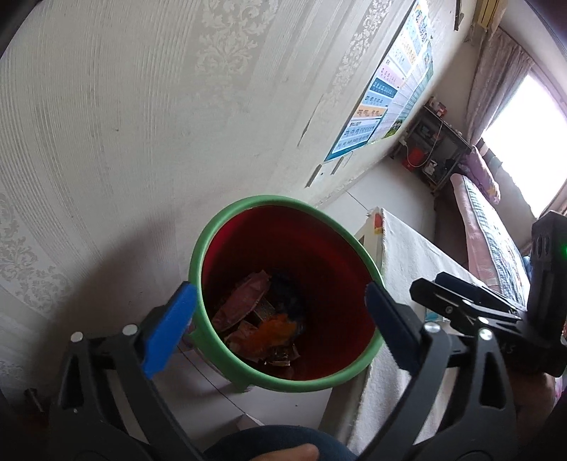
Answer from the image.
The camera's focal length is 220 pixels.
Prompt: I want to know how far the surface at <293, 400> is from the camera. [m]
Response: That's 0.509m.

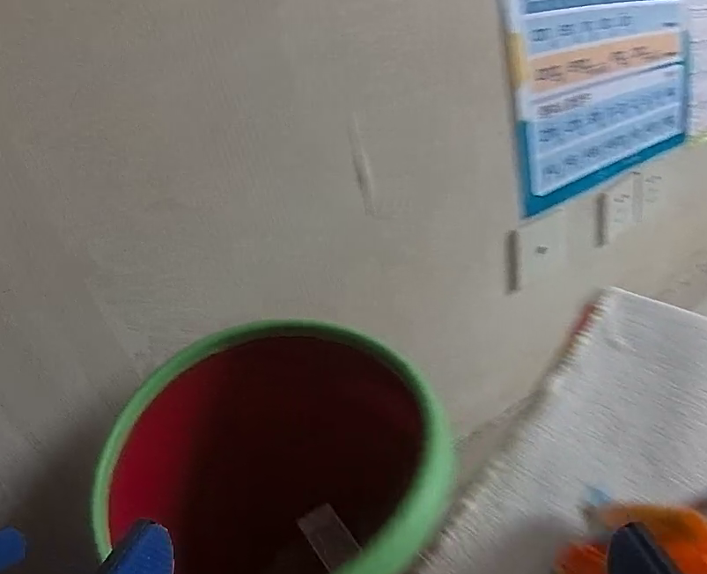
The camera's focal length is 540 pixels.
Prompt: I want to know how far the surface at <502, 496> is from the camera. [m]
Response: That's 0.279m.

